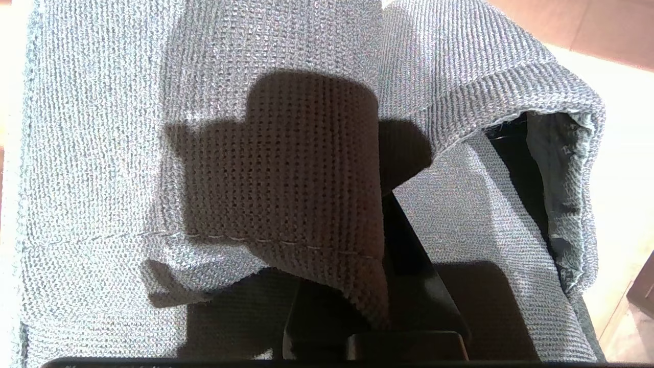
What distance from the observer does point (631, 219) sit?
1.622 feet

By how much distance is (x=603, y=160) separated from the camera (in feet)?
1.54

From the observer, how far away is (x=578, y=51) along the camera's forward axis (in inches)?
16.87

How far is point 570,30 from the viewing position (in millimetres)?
421

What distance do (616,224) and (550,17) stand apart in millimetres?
325

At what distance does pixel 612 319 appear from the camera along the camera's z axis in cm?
54.1

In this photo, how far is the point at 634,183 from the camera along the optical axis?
0.48 metres

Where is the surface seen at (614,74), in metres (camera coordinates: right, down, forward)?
(0.381, -0.147, 0.436)

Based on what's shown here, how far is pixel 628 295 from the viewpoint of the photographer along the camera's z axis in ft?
1.73

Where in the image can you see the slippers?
(286,168)

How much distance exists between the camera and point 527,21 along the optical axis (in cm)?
41.7

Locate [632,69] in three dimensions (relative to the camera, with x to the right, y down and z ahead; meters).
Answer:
(0.402, -0.153, 0.434)
